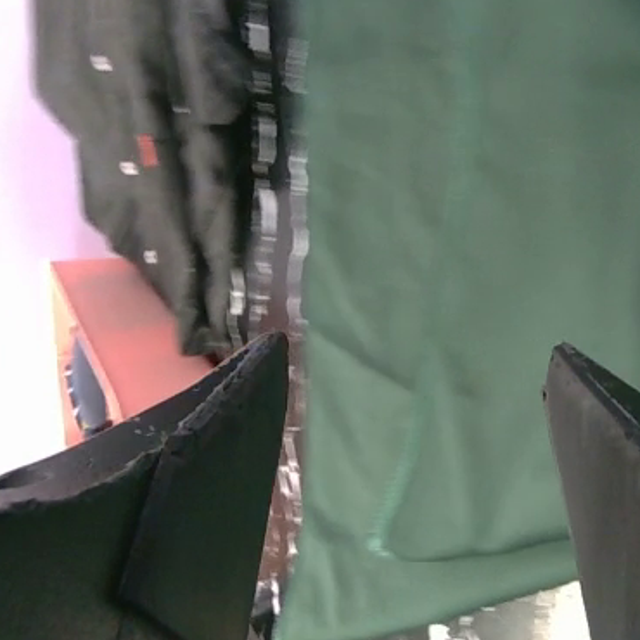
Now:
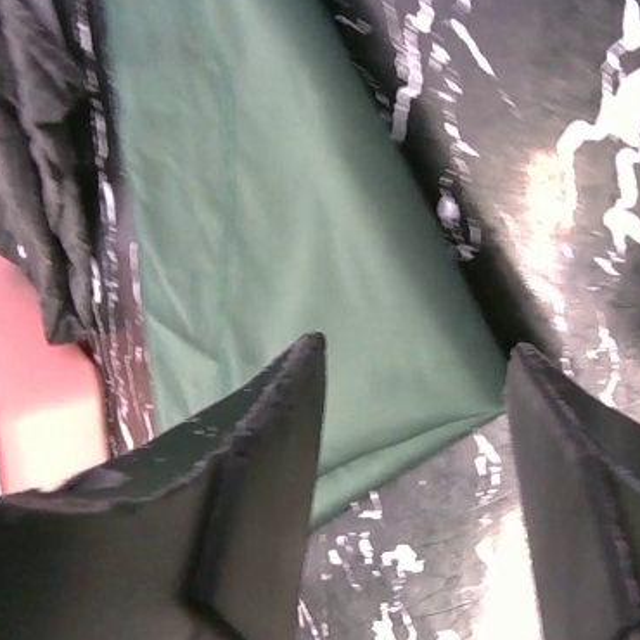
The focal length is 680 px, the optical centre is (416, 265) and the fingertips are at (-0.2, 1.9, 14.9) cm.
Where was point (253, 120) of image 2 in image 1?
[509, 123]
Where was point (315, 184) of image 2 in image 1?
[606, 197]
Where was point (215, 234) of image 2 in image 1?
[425, 250]
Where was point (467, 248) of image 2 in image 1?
out of view
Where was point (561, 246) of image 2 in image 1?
out of view
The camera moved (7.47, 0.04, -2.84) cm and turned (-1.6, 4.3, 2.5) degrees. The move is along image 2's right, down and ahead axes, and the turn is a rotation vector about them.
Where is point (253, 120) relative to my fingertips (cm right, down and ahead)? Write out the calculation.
In image 1: (509, 123)
Lens distortion: small
Without the rotation = (509, 123) rotated by (1.6, -4.3, -2.5) degrees = (451, 101)
Disparity in x = 451 - 253 = 198 px
Pixels from centre = 451 - 416 = 35 px
Depth = (focal length * move right - pixels from centre * move ahead) / disparity = (680 * 7.47 - 35 * (-2.84)) / 198 = (5079.6 - (-99.4)) / 198 = 5179 / 198 = 26.2 cm
Right of the camera = (x - centre x) * depth / focal length = (253 - 416) * 26.2 / 680 = -6.3 cm
Down from the camera = (y - centre y) * depth / focal length = (120 - 265) * 26.2 / 680 = -5.6 cm
From the fingertips = (right, down, depth) - fingertips = (-6.3, -5.6, 26.2) - (-0.2, 1.9, 14.9) = (-6.1, -7.5, 11.3) cm
Between the fingers? no
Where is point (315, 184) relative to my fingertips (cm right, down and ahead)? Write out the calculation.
In image 1: (606, 197)
Lens distortion: small
Without the rotation = (606, 197) rotated by (1.6, -4.3, -2.5) degrees = (549, 172)
Disparity in x = 549 - 315 = 234 px
Pixels from centre = 549 - 416 = 133 px
Depth = (focal length * move right - pixels from centre * move ahead) / disparity = (680 * 7.47 - 133 * (-2.84)) / 234 = (5079.6 - (-377.72)) / 234 = 5457.32 / 234 = 23.3 cm
Right of the camera = (x - centre x) * depth / focal length = (315 - 416) * 23.3 / 680 = -3.5 cm
Down from the camera = (y - centre y) * depth / focal length = (184 - 265) * 23.3 / 680 = -2.8 cm
From the fingertips = (right, down, depth) - fingertips = (-3.5, -2.8, 23.3) - (-0.2, 1.9, 14.9) = (-3.3, -4.7, 8.4) cm
Between the fingers? no
